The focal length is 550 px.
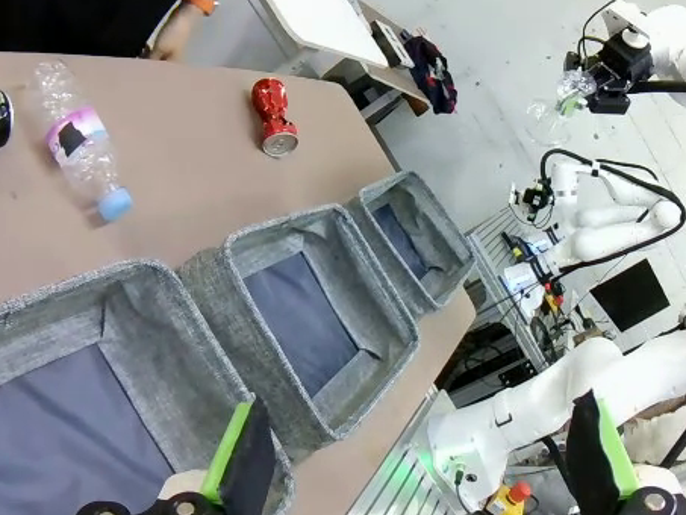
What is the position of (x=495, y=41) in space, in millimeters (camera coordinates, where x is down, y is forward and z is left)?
(-1423, 3325, -981)

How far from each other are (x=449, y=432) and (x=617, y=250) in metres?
1.35

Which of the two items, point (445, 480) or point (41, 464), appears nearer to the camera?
point (41, 464)

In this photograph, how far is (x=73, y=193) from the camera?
0.48 metres

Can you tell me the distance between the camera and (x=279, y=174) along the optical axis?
79.6 cm

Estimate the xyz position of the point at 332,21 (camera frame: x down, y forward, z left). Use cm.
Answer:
(-63.1, 138.8, 3.7)

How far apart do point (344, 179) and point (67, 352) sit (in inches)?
25.57

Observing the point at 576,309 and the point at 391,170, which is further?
the point at 576,309

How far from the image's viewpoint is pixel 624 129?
10.321ft

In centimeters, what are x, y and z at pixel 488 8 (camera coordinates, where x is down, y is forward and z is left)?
(-165.4, 329.7, -93.3)

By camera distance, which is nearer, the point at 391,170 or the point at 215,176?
the point at 215,176

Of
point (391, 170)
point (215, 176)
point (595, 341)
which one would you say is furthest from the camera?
point (391, 170)

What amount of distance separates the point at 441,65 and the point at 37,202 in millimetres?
2544

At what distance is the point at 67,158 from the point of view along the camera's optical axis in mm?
454

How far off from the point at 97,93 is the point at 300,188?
350 mm

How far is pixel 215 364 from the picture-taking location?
0.41 metres

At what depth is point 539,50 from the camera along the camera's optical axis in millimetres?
3233

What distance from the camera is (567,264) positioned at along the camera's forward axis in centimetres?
199.5

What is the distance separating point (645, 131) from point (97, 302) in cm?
351.7

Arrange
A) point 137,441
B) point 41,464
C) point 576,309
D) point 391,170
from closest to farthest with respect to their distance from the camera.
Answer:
point 41,464 < point 137,441 < point 391,170 < point 576,309

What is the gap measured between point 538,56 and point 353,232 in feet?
10.09

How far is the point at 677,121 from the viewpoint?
2986 millimetres

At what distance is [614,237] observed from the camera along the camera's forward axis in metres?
1.98
